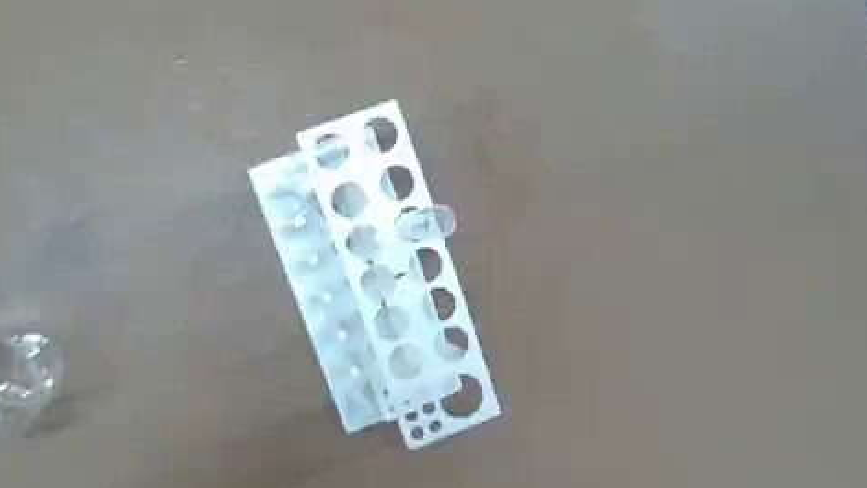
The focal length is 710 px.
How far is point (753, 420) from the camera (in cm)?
62.5
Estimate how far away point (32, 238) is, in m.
0.516
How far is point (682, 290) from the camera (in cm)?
60.4
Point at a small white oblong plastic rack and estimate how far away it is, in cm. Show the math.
Location: (402, 361)
Edges: (318, 125), (432, 440)
Apparent span = sqrt((432 - 318)^2 + (440 - 125)^2) = 335 px
Actual span: about 21.9 cm
Distance from the camera = focal length * actual span / apparent span = 710 * 21.9 / 335 = 46.4 cm
